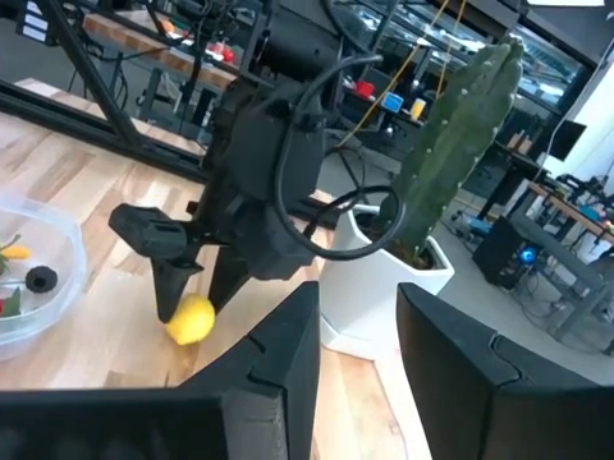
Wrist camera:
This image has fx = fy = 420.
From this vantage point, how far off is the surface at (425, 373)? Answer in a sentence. The surface at (425, 373) appears at a camera distance of 86 mm.
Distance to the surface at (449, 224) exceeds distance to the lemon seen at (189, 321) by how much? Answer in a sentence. The distance from the camera to the surface at (449, 224) minus the distance to the lemon seen at (189, 321) comes out to 4039 mm.
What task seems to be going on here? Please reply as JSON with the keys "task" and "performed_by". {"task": "gripping or handling a small yellow object at the wooden tabletop", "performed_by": "black robot arm"}
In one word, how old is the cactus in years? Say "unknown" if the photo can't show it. Unknown
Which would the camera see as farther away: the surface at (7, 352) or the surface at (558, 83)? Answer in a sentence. Seen from the camera, of the surface at (7, 352) and the surface at (558, 83) the further one is the surface at (558, 83).
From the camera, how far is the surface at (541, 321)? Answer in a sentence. Looking through the camera, the surface at (541, 321) is about 3186 mm away.
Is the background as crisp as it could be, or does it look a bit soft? A bit soft and blurry
